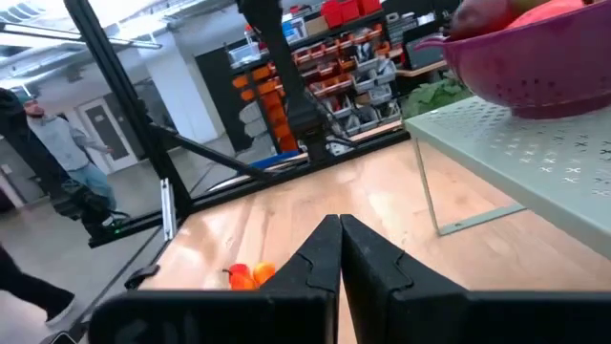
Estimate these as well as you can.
What is the distance between the camera and pixel column 331, row 180? -> 66.7cm.
What is the distance between the camera and pixel column 541, row 115? -> 22.2cm.
What is the distance between the camera and pixel column 524, row 230? -> 33.8cm.
What is the distance between the camera and pixel column 46, row 178? -> 69.2cm.
What is the distance between the camera and pixel column 64, row 273? -> 293.1cm.
What is the distance between the camera and pixel column 19, row 206? -> 421.4cm.
